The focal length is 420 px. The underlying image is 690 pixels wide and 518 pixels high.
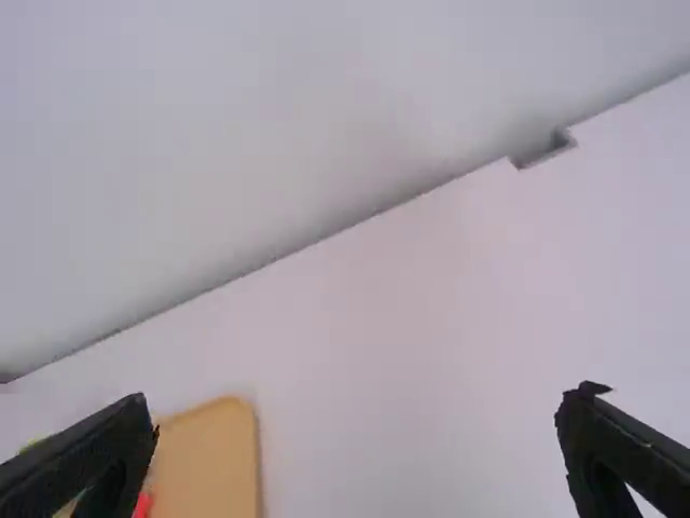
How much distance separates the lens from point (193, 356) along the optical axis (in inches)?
18.29

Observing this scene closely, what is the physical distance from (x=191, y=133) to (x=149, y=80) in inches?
2.23

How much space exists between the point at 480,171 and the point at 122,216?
39.5 cm

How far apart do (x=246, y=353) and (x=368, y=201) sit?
0.727 ft

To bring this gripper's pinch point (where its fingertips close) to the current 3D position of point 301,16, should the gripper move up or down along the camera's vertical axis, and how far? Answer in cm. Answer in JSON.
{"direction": "up", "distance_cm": 23.9}

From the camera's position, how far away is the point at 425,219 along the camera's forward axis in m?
0.458

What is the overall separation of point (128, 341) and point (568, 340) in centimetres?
49.1

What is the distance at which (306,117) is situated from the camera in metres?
0.412

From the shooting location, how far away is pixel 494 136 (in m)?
0.474

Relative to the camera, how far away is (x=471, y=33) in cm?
38.6

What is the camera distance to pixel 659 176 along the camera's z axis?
0.380m

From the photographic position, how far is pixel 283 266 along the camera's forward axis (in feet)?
1.633

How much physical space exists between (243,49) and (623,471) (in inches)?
15.13

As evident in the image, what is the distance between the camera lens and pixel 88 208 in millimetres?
434

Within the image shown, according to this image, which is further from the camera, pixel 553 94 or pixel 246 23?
pixel 553 94

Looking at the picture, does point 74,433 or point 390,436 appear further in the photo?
point 390,436

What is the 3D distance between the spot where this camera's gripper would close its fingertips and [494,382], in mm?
264

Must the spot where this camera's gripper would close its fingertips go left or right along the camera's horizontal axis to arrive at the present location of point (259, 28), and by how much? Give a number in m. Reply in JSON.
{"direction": "left", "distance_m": 0.079}

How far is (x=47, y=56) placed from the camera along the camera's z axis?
32.9 centimetres

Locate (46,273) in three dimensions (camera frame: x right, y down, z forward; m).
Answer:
(-0.356, 0.012, 0.482)

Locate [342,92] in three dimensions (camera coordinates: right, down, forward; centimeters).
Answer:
(-1.2, -16.3, 40.1)

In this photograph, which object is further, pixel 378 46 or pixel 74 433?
pixel 378 46

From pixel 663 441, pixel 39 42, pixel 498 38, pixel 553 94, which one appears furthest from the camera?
pixel 553 94

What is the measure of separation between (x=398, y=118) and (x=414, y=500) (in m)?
0.346

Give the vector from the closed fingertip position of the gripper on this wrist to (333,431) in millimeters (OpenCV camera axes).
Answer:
(-18, 107, 258)

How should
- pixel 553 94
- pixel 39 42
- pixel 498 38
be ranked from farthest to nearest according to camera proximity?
pixel 553 94
pixel 498 38
pixel 39 42

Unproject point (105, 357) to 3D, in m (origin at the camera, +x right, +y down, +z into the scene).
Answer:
(-0.312, 0.118, 0.522)
